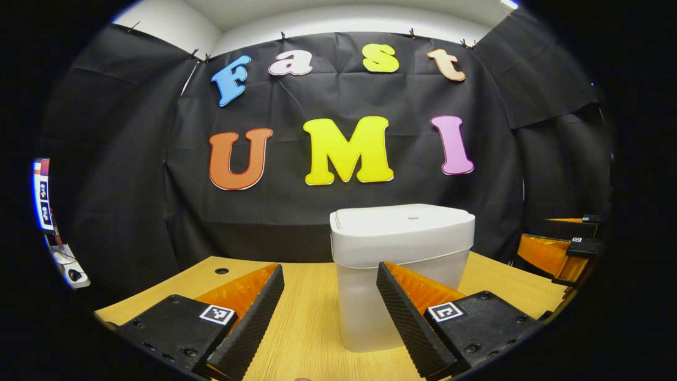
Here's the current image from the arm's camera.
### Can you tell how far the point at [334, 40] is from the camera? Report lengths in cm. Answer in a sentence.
Measured from the camera, the point at [334, 40] is 76.0 centimetres away.

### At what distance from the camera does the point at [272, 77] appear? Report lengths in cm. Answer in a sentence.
The estimated depth of the point at [272, 77] from the camera is 73.9 centimetres.

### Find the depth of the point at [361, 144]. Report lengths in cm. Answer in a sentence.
The camera sees the point at [361, 144] at a depth of 75.3 centimetres.

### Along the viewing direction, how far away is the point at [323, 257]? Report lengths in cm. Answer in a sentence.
Looking through the camera, the point at [323, 257] is about 70.6 centimetres away.

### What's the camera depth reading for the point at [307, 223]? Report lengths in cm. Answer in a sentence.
The distance from the camera to the point at [307, 223] is 70.9 centimetres.

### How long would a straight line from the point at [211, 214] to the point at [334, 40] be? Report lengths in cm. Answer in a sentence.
The segment joining the point at [211, 214] and the point at [334, 40] has a length of 116.5 centimetres.

